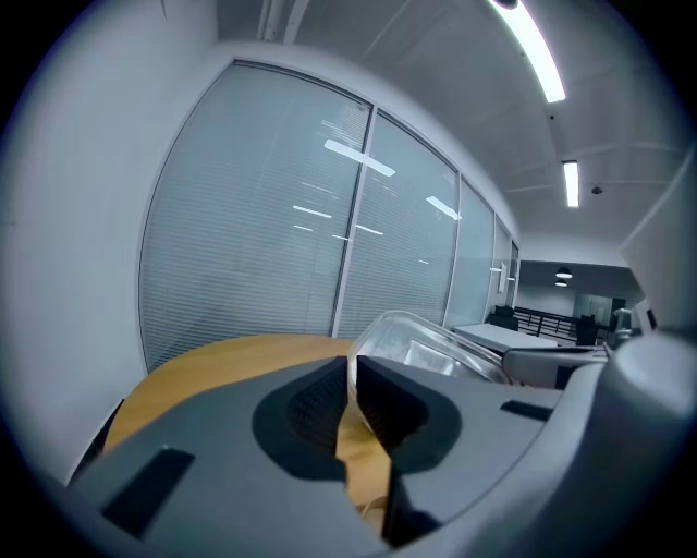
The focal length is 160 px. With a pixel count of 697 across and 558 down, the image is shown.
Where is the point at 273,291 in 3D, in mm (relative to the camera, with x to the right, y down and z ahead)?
(-369, 60, 759)

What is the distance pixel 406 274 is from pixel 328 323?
2.079 feet

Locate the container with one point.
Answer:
(437, 342)

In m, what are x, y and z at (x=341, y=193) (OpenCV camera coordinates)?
(-0.046, -0.477, 0.850)

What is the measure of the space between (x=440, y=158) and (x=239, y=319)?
196.2 cm

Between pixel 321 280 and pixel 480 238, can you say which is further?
pixel 480 238

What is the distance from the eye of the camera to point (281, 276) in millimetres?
768

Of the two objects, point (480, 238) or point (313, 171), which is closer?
point (313, 171)

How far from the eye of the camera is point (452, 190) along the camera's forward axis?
130.2cm

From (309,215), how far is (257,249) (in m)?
0.306

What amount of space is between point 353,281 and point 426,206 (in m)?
0.842

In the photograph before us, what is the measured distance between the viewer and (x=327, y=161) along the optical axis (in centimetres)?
79.0

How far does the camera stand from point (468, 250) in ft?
4.941

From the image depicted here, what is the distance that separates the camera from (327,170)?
0.798 metres

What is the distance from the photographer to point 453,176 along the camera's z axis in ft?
4.280

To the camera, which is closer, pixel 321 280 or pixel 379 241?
pixel 321 280

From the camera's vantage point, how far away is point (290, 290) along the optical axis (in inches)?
31.28

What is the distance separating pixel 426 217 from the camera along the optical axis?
1.158 meters
